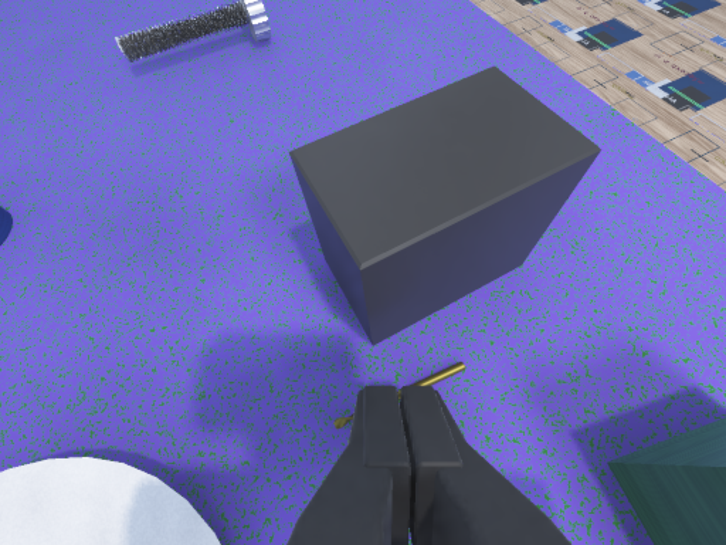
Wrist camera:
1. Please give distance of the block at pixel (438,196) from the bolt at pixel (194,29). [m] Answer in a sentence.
The bolt at pixel (194,29) lies at a distance from the block at pixel (438,196) of about 0.249 metres.
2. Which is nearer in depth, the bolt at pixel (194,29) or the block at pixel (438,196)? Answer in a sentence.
Checking the bolt at pixel (194,29) against the block at pixel (438,196), the one with less depth is the block.
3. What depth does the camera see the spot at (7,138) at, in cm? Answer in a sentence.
The distance between the lens and the spot at (7,138) is 22.7 centimetres.
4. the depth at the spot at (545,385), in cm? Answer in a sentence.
The spot at (545,385) has a depth from the camera of 13.1 centimetres.
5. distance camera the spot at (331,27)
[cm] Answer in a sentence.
The z-distance from the camera to the spot at (331,27) is 26.3 centimetres.
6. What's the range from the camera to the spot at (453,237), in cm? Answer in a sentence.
The distance from the camera to the spot at (453,237) is 9.4 centimetres.
